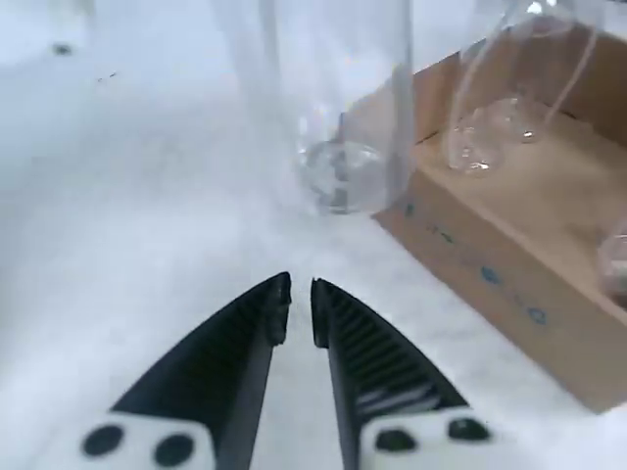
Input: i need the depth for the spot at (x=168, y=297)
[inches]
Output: 8.3 inches.
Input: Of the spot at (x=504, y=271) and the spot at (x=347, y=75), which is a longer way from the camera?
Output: The spot at (x=347, y=75).
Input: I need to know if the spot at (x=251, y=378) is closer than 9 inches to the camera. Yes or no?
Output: Yes.
